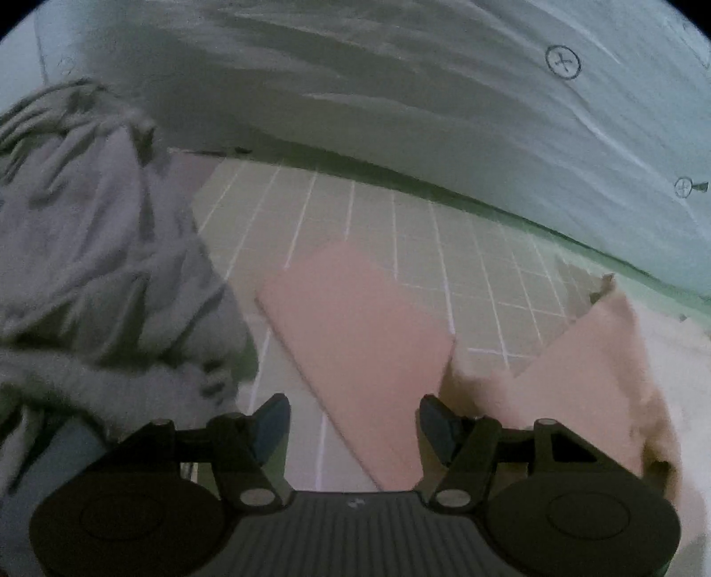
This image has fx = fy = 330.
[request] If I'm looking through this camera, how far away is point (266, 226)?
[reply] Approx. 24.2 cm
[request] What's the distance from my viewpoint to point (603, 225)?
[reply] Approx. 27.5 cm
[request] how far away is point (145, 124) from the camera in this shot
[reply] Approx. 16.6 cm
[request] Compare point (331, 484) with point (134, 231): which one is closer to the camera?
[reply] Point (134, 231)
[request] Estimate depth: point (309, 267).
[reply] Approx. 22.5 cm
